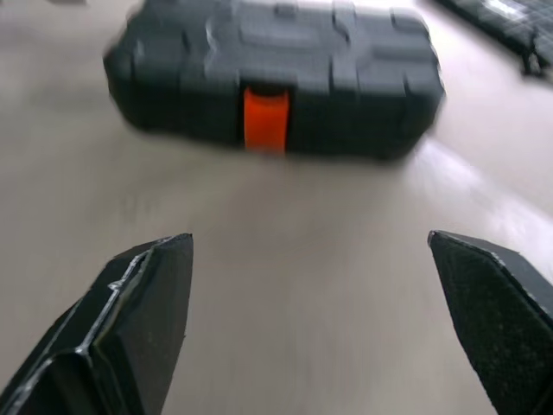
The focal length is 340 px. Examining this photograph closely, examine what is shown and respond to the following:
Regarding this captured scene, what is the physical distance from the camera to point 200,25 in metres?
0.258

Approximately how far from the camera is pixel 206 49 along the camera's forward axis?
9.46 inches

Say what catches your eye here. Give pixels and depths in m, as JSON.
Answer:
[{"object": "case", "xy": [277, 69], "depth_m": 0.232}]

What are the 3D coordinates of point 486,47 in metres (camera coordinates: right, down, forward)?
(0.224, -0.170, 0.348)

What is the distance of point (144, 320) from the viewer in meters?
0.065

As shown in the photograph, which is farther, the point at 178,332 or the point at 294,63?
the point at 294,63

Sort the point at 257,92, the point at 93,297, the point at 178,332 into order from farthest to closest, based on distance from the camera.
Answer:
the point at 257,92 → the point at 178,332 → the point at 93,297

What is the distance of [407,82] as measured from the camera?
234mm

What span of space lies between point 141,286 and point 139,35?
0.801 ft

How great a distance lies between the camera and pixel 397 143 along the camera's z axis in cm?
24.5

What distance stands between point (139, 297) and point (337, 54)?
0.239 m

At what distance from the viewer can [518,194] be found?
23.3 cm

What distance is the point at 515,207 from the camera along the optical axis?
0.228 m

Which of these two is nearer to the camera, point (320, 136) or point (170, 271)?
point (170, 271)

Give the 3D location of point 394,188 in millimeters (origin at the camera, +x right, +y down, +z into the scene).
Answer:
(85, -15, 237)

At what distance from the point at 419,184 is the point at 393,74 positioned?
0.080 meters

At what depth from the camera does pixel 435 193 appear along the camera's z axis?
23.4 centimetres

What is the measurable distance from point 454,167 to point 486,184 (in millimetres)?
24
